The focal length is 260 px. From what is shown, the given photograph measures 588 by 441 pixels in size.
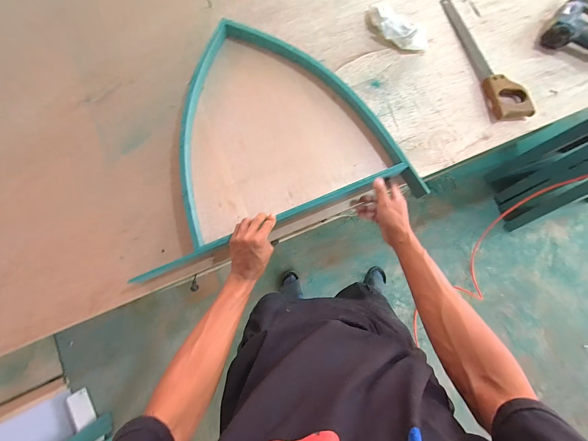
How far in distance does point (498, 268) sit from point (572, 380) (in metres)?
0.582

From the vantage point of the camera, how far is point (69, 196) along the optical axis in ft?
1.921

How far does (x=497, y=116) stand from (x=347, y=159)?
392mm

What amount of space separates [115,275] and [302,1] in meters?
0.833

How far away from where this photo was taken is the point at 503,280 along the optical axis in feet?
4.576

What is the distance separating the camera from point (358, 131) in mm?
621

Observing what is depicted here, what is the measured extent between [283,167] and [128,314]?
3.760ft

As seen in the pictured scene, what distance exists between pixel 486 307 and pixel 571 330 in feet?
1.428

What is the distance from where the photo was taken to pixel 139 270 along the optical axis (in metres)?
0.583

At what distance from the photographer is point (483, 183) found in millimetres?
1400

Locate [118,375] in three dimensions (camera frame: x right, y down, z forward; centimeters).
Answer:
(-82.2, 72.8, 123.3)

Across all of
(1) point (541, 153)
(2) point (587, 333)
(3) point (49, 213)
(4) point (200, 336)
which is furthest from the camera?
(2) point (587, 333)

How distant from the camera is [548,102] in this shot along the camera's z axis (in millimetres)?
680

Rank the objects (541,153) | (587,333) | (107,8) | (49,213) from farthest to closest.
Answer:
(587,333) > (541,153) > (107,8) > (49,213)

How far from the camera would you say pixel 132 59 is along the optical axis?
2.108 feet

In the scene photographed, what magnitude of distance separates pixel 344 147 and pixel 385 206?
7.37 inches

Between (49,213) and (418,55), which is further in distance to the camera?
(418,55)

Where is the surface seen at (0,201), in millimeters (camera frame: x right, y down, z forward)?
(-650, -42, 582)

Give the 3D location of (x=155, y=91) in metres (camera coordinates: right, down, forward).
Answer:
(-0.328, -0.305, 0.625)

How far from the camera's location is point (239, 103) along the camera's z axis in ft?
2.044

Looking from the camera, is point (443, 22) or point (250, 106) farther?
point (443, 22)

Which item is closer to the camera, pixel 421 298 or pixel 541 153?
pixel 421 298

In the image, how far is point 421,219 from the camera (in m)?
1.439
